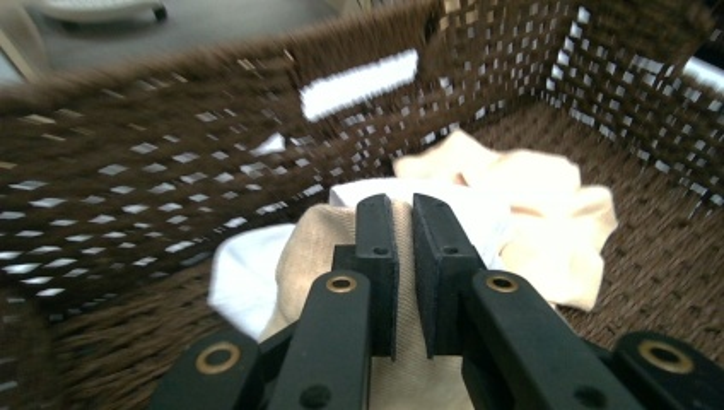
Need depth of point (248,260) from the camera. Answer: I'd say 7.6 inches.
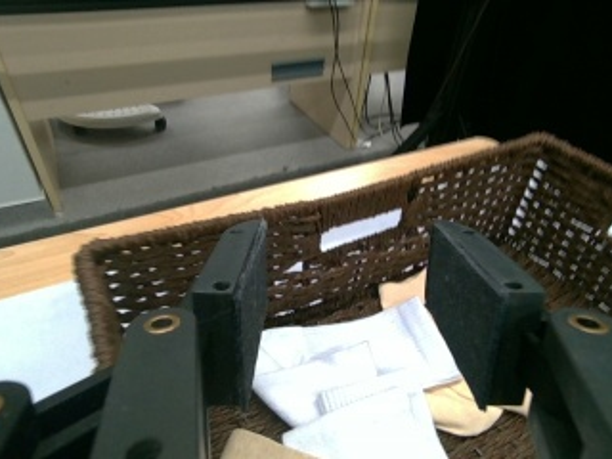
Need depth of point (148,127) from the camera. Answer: I'd say 75.5 inches.
